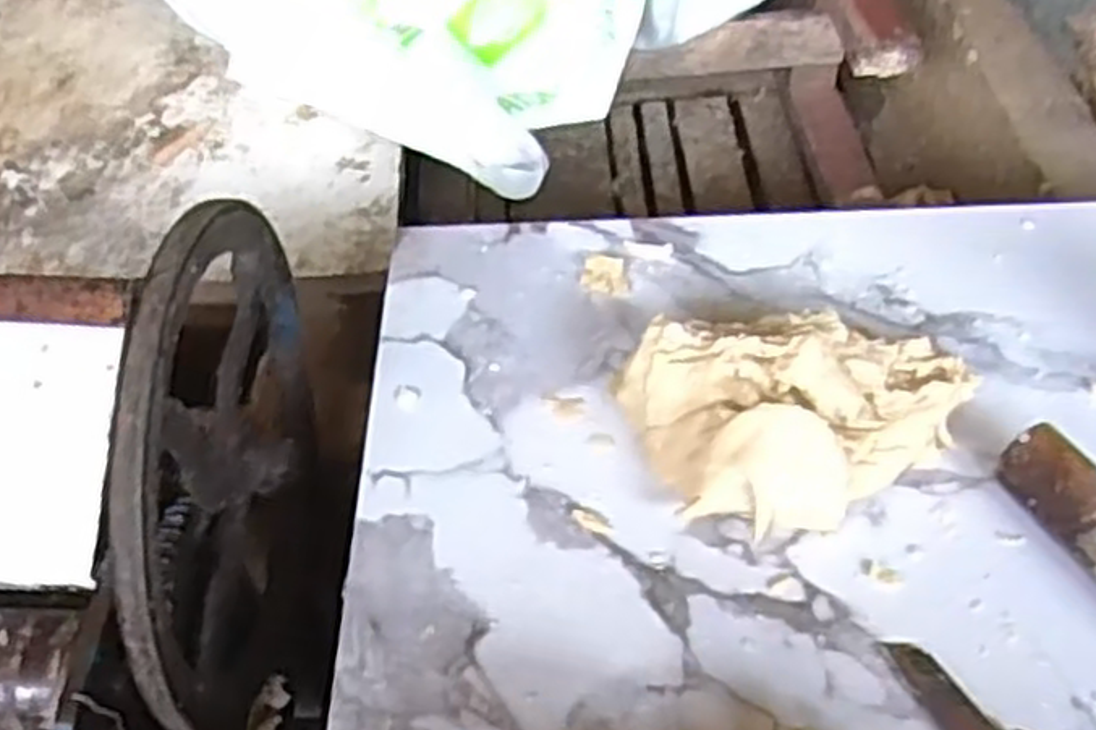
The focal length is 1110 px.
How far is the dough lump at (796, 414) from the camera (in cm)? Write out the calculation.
Endpoints: (617, 402), (975, 384)
Physical size ~ 16.5 cm
Apparent size = sqrt((975 - 617)**2 + (402 - 384)**2) = 358 px
Distance = focal length * physical size / apparent size = 1110 * 16.5 / 358 = 51.2 cm
